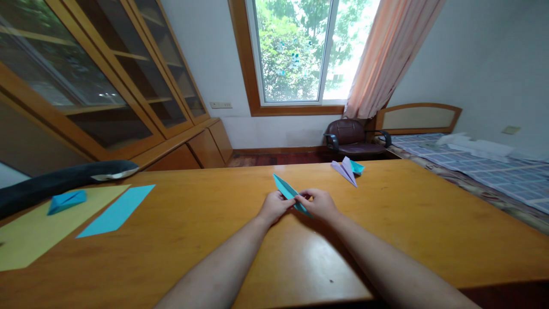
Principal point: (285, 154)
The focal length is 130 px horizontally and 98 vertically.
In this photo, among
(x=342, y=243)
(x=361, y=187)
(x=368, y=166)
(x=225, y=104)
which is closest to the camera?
(x=342, y=243)

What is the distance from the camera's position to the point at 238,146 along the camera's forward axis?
6.639 ft

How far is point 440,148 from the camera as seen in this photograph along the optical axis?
1.372 meters

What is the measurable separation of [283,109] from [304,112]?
0.281 m

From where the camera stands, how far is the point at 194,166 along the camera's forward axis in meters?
1.109

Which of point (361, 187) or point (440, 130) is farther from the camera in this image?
point (440, 130)

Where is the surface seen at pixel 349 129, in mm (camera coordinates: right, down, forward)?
(803, -421, 1681)

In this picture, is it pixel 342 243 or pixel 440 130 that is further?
pixel 440 130

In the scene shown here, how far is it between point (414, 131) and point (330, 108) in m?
1.138

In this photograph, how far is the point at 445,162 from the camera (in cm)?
113.6

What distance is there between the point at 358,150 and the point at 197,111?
1.882m

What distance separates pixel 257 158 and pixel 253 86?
1.163 m

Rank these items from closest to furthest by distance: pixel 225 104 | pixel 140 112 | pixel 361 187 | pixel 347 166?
pixel 361 187
pixel 347 166
pixel 140 112
pixel 225 104

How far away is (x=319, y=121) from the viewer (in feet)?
5.946

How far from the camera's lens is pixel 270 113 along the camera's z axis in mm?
1684

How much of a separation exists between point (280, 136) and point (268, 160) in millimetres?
483

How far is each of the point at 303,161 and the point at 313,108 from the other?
0.915 metres

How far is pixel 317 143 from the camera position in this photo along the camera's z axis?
198.9cm

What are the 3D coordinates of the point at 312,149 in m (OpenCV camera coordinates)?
(0.407, -0.093, 2.059)

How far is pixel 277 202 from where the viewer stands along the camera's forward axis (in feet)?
1.177

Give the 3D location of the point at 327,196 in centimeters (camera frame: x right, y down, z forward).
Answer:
(10.7, 14.3, 34.2)

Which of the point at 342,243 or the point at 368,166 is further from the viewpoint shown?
the point at 368,166

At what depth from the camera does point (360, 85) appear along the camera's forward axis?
1.421m
